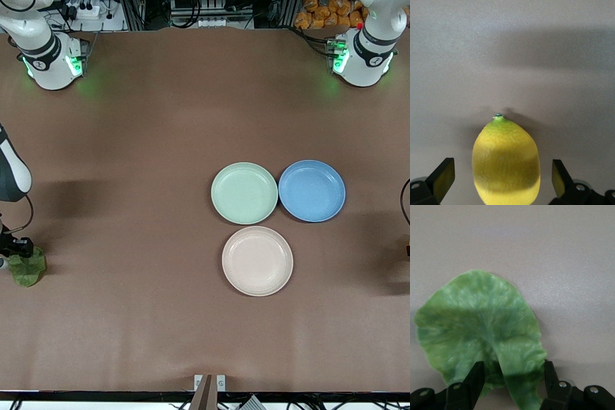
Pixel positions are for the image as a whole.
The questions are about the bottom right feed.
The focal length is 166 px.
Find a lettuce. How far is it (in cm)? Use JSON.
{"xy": [477, 325], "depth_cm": 14.9}
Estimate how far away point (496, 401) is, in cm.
15.3
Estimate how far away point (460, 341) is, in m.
0.15
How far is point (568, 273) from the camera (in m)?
0.15
